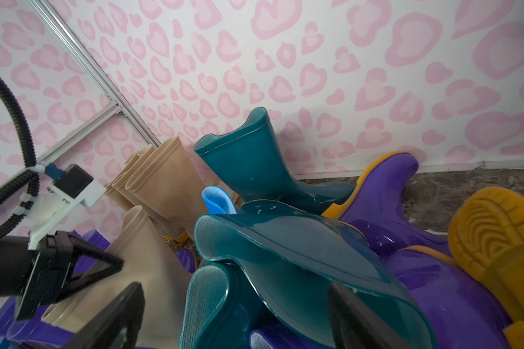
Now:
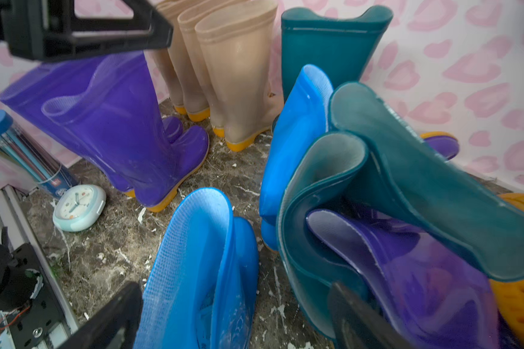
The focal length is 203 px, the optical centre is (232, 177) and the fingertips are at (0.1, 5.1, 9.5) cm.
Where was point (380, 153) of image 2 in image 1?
[244, 271]
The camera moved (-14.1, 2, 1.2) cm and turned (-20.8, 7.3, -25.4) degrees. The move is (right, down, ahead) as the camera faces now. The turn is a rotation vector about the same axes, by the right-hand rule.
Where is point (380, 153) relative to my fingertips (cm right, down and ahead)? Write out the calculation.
Match in image 1: (244, 271)
Lens distortion: small
With the camera's turn undone = (244, 271) rotated by (20.8, -7.3, 25.4) degrees = (196, 185)
Disparity in x = 196 − 380 = -184 px
Pixels from centre = 196 − 232 = -36 px
Depth = (focal length × move right − pixels from centre × move ahead) ÷ disparity = (203 × (-14.1) − (-36) × 1.2) ÷ (-184) = (-2862.3 − (-43.2)) ÷ (-184) = -2819.1 ÷ (-184) = 15.3 cm
Right of the camera = (x − centre x) × depth ÷ focal length = (380 − 232) × 15.3 ÷ 203 = 11.2 cm
Down from the camera = (y − centre y) × depth ÷ focal length = (153 − 177) × 15.3 ÷ 203 = -1.8 cm
Offset = (right, down, depth) − fingertips = (11.2, -1.8, 15.3) − (0.1, 5.1, 9.5) = (11.1, -6.9, 5.8) cm
Between the fingers? no
